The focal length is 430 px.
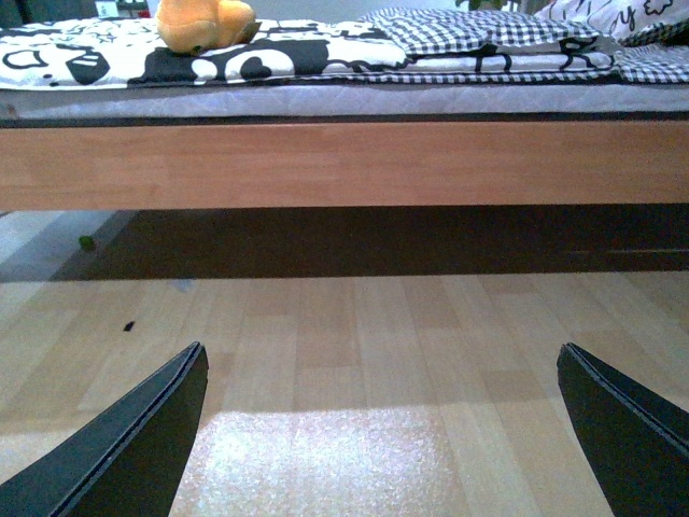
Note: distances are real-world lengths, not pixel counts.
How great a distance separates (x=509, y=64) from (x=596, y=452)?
2.800 feet

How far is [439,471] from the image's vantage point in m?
0.641

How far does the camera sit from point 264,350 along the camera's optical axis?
34.77 inches

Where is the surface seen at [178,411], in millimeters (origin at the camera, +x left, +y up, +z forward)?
(33, -30, 85)

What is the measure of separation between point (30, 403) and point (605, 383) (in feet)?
3.070

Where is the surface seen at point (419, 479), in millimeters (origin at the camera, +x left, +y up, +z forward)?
(-111, -320, 630)

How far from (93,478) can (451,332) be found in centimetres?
91.7

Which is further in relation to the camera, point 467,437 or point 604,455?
point 467,437

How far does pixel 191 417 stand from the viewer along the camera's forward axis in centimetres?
9.0

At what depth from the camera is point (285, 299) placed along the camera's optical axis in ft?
3.361

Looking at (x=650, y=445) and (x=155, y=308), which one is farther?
(x=155, y=308)

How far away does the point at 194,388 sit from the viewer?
9.1 centimetres

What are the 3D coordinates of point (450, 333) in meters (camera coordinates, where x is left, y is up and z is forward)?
(-0.230, -0.152, 0.928)

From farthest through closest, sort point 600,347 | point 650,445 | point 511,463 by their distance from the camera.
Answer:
1. point 600,347
2. point 511,463
3. point 650,445

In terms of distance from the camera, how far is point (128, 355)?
2.816 ft

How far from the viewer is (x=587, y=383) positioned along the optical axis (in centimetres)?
8.9

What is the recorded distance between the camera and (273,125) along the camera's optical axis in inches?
30.62

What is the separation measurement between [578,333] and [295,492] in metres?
0.674

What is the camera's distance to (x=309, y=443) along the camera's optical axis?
2.268 feet

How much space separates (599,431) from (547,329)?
3.076 feet

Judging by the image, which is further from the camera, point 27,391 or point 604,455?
point 27,391

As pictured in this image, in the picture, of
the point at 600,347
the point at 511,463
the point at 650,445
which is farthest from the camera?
the point at 600,347

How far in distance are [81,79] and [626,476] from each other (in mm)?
943
